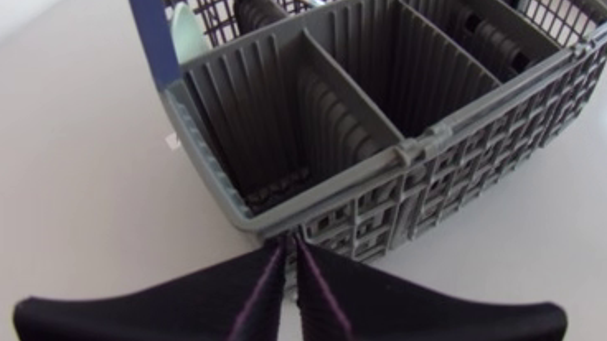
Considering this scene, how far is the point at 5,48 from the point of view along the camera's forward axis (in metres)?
0.38

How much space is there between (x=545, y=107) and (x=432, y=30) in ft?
0.21

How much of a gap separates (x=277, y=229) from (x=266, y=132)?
0.277 feet

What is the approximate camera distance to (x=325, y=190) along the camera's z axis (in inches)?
3.92

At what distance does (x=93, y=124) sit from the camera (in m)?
0.28

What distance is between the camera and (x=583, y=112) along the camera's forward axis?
0.812 feet

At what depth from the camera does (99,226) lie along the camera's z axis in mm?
230

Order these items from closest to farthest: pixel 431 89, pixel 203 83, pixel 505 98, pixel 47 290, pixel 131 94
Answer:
pixel 505 98 < pixel 203 83 < pixel 431 89 < pixel 47 290 < pixel 131 94

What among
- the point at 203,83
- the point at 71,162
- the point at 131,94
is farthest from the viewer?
the point at 131,94

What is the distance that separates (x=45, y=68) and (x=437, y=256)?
42.6cm

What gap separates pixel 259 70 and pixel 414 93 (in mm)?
79

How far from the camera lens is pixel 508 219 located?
210 mm

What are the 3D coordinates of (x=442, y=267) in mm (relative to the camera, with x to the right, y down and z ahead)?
(80, 56, 200)

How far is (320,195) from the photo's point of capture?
0.10 m

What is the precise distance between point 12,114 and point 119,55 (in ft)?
0.46

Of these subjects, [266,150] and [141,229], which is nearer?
[266,150]

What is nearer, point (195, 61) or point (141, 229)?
point (195, 61)

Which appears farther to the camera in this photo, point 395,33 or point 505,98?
point 395,33

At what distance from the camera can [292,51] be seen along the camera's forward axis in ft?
0.51

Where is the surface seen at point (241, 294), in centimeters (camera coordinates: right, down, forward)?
(-1.0, 2.1, 6.1)

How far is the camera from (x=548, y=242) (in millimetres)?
198

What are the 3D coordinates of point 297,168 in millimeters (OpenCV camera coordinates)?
(-3, -1, 200)

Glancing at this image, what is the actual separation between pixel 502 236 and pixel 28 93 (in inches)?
17.77
